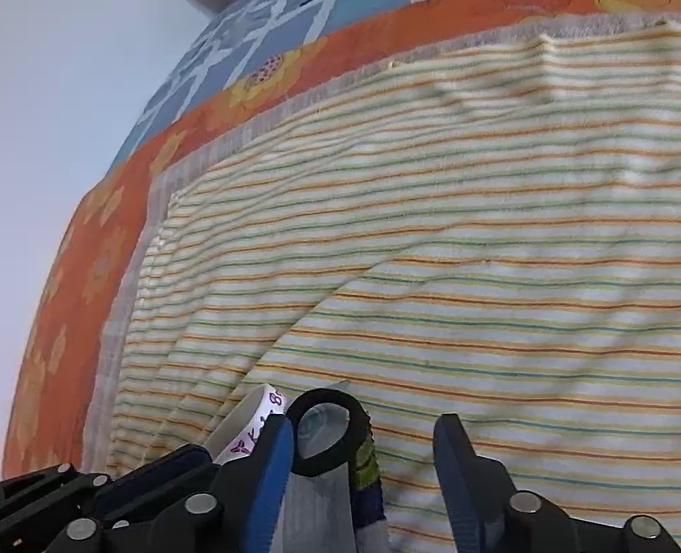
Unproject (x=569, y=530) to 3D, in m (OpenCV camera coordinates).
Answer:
(0.042, 0.046, 0.057)

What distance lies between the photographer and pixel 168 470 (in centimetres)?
14.0

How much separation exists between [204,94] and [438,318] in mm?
601

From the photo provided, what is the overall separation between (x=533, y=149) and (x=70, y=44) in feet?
3.476

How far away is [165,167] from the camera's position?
0.455 meters

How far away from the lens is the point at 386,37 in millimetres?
309

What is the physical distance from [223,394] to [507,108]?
206 mm

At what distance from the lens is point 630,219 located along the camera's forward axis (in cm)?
12.9

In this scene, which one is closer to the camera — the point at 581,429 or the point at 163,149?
the point at 581,429

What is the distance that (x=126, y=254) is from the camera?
40.6 cm

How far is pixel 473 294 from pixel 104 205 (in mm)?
613

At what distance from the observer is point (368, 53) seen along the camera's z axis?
0.311 m

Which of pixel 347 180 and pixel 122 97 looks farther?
pixel 122 97

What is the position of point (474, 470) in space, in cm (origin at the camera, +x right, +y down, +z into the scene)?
(3.0, 4.3, 8.2)

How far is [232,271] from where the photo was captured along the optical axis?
0.240m

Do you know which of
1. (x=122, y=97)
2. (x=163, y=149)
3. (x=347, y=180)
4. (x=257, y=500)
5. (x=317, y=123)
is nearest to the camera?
(x=257, y=500)

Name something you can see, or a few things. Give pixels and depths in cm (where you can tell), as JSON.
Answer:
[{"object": "black ring", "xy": [328, 433]}, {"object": "sachets", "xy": [331, 544], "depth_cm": 10.8}]

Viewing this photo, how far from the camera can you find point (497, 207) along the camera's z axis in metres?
0.165
